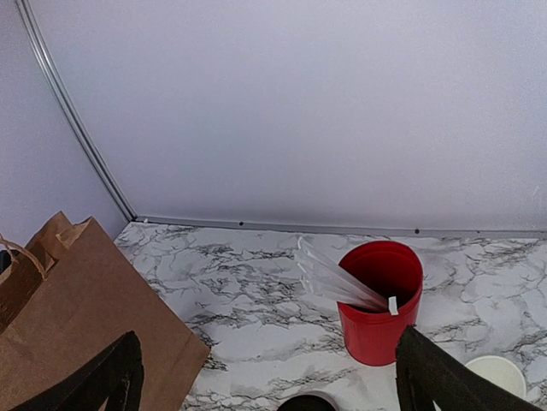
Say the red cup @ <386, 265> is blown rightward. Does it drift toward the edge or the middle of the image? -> the edge
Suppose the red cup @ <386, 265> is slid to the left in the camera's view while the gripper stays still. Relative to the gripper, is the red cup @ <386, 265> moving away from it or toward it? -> toward it
